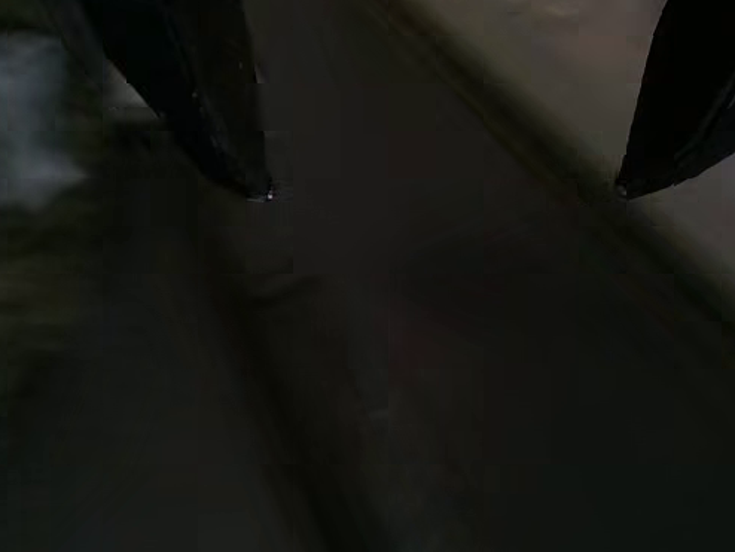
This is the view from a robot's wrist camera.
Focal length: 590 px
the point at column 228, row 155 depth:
0.09 m
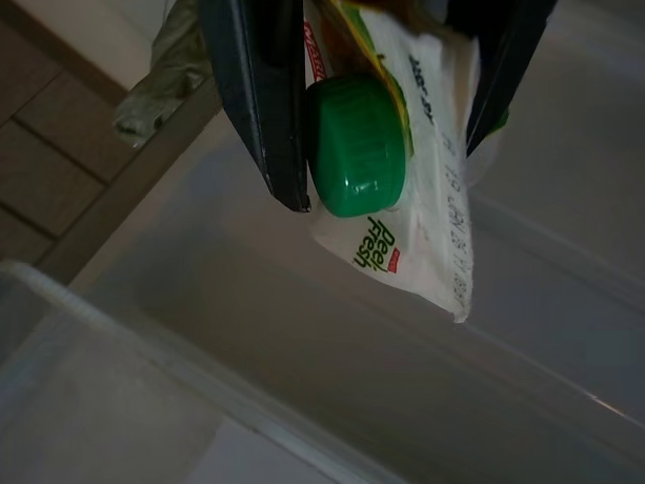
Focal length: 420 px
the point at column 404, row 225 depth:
0.09 m
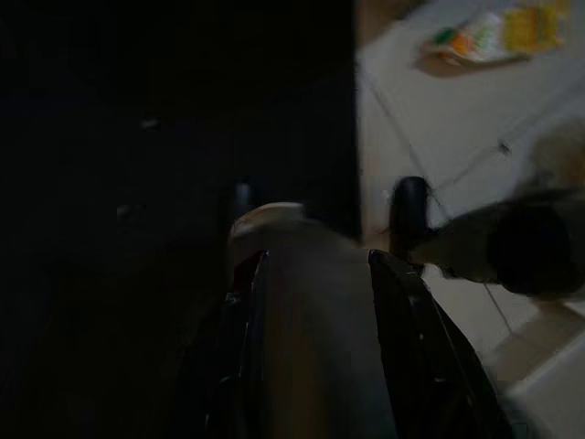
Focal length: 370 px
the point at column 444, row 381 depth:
0.07 m
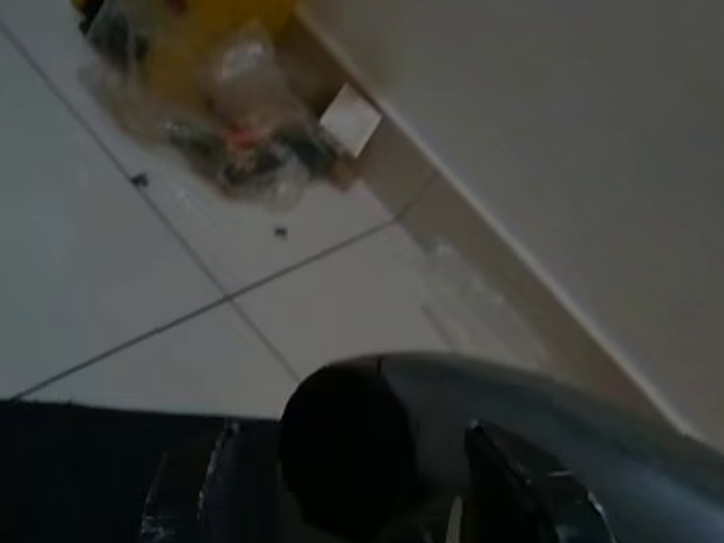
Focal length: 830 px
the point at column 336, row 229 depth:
1.06 m
